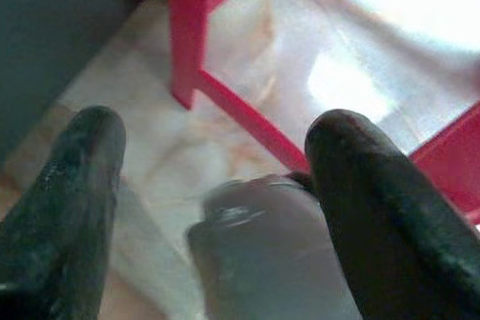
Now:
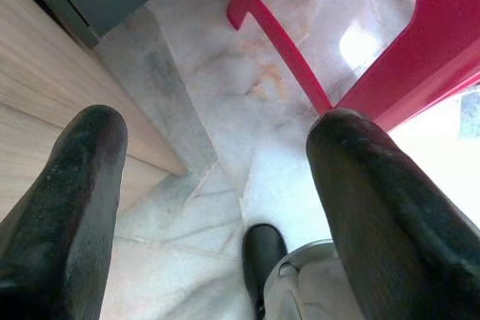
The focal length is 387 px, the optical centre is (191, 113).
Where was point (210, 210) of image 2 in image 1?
out of view
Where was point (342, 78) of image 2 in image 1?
hidden
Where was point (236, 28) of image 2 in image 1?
[187, 107]
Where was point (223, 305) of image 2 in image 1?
out of view
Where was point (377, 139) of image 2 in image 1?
on the gripper
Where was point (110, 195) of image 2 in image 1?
on the gripper
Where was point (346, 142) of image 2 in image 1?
on the gripper
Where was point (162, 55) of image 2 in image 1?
hidden
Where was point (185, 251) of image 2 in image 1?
out of view
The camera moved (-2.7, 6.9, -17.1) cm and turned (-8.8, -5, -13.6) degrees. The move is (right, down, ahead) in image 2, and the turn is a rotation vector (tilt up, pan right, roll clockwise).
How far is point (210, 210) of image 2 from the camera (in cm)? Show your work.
In image 1: out of view, so can't triangulate
Depth ≈ 63.4 cm
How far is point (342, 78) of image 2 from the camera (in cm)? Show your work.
In image 1: hidden, so can't triangulate
Depth ≈ 71.9 cm
